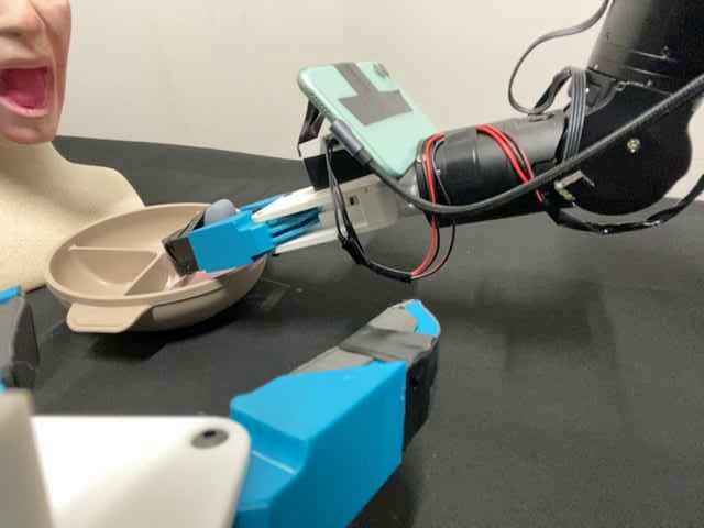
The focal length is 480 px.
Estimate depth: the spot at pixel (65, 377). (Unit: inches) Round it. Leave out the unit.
12
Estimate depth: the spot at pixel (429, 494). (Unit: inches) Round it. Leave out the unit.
9
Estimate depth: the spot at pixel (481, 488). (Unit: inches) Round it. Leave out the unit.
9
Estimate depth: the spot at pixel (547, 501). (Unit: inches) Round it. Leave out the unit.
9
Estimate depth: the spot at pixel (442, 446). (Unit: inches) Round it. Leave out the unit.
10
